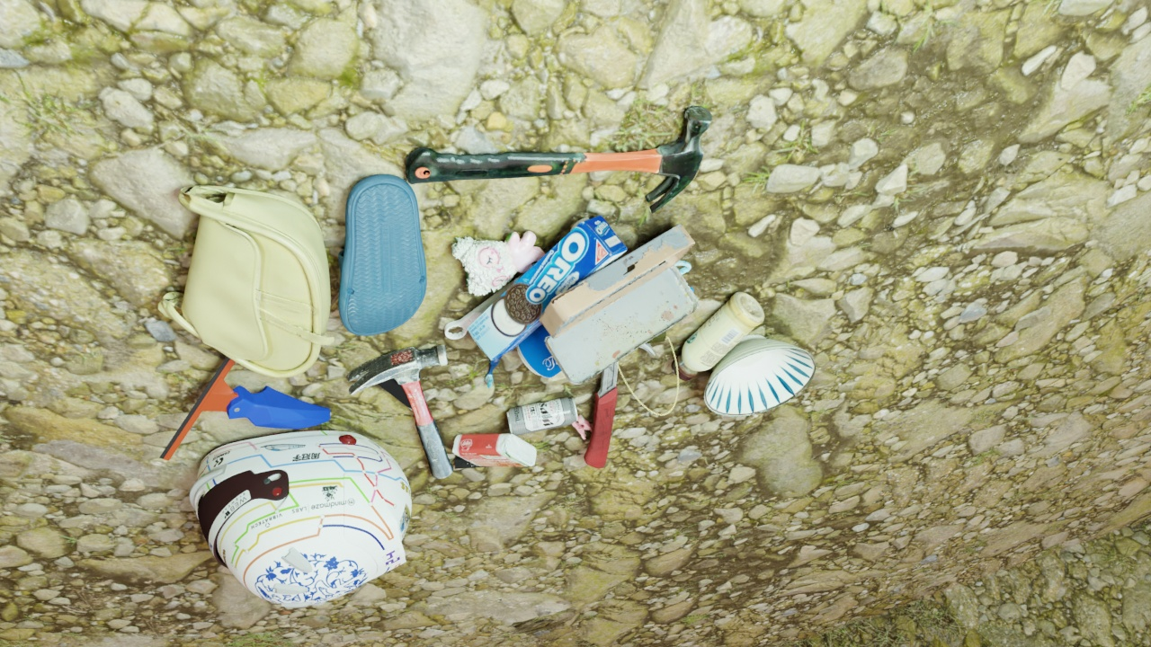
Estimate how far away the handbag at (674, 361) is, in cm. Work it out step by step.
Edge pixels: (667, 334), (657, 417)
Real span across the line of sight ≈ 11.3 cm
Span in pixels = √((667 − 657)² + (417 − 334)²) = 84 px
Focal length ≈ 830 px
Distance = focal length × real span / span in pixels = 830 × 11.3 / 84 = 111.7 cm
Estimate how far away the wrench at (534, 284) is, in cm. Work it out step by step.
Edge pixels: (451, 339), (604, 220)
Real span across the line of sight ≈ 25.2 cm
Span in pixels = √((604 − 451)² + (339 − 220)²) = 194 px
Distance = focal length × real span / span in pixels = 830 × 25.2 / 194 = 107.8 cm
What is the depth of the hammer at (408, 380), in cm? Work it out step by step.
Edge pixels: (437, 344), (437, 478)
Real span across the line of sight ≈ 20.2 cm
Span in pixels = 478 − 344 = 134 px
Distance = focal length × real span / span in pixels = 830 × 20.2 / 134 = 125.1 cm
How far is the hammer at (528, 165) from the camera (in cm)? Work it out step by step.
Edge pixels: (404, 171), (709, 124)
Real span across the line of sight ≈ 34.4 cm
Span in pixels = √((709 − 404)² + (171 − 124)²) = 309 px
Distance = focal length × real span / span in pixels = 830 × 34.4 / 309 = 92.4 cm
